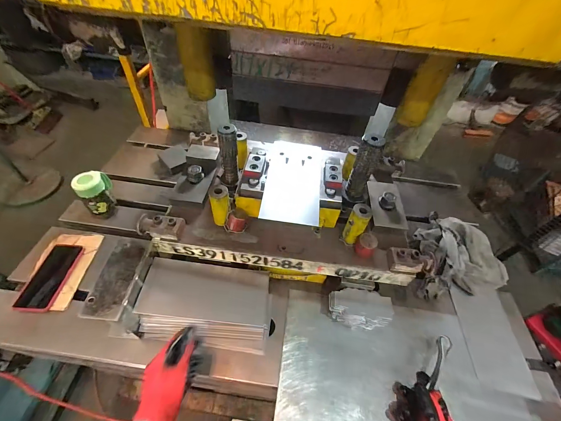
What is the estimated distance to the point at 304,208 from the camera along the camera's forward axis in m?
0.537

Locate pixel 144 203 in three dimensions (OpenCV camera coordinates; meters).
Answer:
(-0.422, -0.021, 0.803)

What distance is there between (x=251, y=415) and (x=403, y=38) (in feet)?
4.385

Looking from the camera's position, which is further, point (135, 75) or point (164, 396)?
point (135, 75)

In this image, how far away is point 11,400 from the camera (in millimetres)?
945

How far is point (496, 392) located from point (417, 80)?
2.104 feet

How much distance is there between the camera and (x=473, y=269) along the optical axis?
0.685 meters

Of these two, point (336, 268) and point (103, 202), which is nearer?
point (336, 268)

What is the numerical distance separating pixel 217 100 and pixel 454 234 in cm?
103.3

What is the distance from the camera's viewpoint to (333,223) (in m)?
0.593

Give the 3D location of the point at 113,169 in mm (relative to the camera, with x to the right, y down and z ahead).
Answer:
(-574, -142, 889)

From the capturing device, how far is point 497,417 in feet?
1.661

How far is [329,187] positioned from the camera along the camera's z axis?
0.580m

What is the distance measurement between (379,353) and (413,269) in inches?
7.95

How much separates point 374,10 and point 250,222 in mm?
485

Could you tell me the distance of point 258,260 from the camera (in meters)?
0.577

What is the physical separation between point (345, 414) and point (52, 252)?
29.95 inches

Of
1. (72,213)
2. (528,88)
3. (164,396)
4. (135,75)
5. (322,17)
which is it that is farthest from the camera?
(135,75)

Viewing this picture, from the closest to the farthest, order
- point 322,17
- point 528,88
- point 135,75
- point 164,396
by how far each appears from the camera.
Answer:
1. point 322,17
2. point 528,88
3. point 164,396
4. point 135,75

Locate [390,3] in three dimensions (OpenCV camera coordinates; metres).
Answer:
(0.051, -0.097, 0.121)

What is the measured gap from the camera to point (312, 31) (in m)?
0.134

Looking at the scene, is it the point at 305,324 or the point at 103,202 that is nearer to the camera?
the point at 305,324

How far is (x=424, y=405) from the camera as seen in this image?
457 mm
